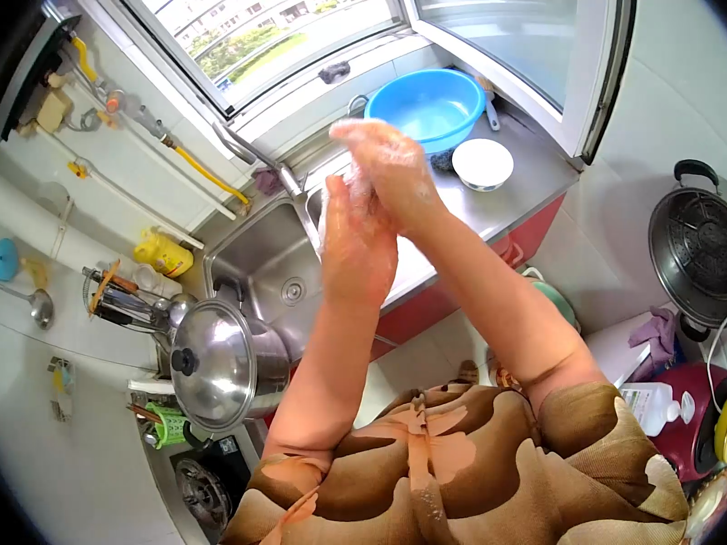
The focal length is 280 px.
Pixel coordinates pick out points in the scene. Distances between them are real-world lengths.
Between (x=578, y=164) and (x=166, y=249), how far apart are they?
127.7 centimetres

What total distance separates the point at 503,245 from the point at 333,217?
115.1cm

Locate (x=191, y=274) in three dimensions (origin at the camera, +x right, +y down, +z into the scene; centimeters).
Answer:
(-62.2, 0.9, 87.6)

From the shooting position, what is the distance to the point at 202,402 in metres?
0.46

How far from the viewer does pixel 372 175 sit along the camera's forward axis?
232 mm

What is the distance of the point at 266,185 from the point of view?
0.82 meters

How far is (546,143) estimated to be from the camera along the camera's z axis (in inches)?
23.96

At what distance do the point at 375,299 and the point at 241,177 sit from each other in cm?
79.7

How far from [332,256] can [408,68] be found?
0.83 meters

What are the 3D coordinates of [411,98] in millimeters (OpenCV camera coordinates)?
(136, -519, 708)

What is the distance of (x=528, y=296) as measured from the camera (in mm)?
222

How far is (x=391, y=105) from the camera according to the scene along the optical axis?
0.71 meters

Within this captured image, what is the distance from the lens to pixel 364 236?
26.4 centimetres

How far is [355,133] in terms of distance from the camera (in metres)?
0.24

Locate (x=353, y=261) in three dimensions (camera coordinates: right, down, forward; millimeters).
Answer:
(-8, -9, 228)

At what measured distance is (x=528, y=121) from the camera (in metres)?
0.63

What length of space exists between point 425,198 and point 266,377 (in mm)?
455

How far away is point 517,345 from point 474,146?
51.4 centimetres
